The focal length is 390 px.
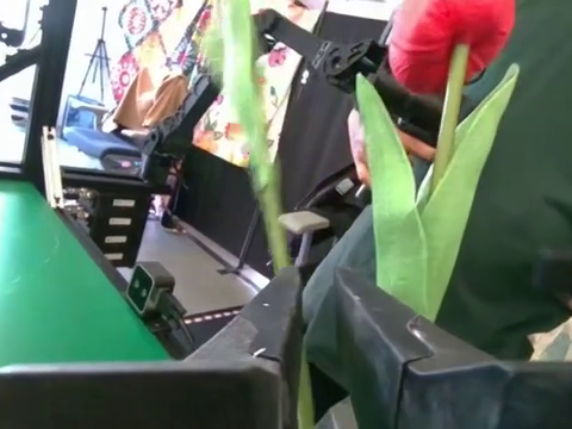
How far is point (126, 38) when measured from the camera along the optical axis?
3.216 meters

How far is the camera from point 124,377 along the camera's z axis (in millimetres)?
34

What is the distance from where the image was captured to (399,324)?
7.1 centimetres

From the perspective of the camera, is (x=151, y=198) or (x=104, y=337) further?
(x=151, y=198)

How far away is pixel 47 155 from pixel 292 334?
722 mm

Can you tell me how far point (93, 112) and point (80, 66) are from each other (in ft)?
2.929

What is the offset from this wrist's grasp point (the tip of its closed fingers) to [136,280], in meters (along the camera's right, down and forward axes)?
(-0.174, 0.053, 0.313)

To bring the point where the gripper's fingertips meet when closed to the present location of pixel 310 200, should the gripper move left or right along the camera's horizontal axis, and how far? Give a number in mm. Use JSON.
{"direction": "right", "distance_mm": 86}

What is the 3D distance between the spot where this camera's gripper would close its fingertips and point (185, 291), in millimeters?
2302

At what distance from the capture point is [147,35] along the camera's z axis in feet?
10.073

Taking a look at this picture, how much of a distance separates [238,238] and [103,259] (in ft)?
7.686

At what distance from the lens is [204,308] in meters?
2.184

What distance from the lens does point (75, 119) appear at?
126.82 inches

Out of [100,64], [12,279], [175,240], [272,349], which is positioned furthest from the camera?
[100,64]

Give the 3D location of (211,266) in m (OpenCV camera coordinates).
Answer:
(-0.532, 0.369, 2.739)

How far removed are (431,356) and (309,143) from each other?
2.402 metres

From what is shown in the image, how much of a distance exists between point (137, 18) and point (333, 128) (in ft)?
6.644

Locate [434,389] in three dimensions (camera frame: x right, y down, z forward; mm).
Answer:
(19, 23, 50)

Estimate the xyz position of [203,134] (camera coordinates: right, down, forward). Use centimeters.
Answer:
(-60.9, -58.8, 282.5)

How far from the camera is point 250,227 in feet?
9.091

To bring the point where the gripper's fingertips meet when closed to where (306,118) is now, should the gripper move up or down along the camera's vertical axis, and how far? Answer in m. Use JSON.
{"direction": "up", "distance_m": 0.615}

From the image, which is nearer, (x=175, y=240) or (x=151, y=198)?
(x=151, y=198)

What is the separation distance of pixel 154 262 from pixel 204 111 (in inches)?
20.01

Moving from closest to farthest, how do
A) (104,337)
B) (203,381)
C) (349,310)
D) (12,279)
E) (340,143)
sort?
(203,381) < (349,310) < (104,337) < (12,279) < (340,143)

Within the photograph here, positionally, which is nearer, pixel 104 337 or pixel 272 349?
pixel 272 349

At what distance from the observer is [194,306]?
85.12 inches

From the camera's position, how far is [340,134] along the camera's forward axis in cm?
228.6
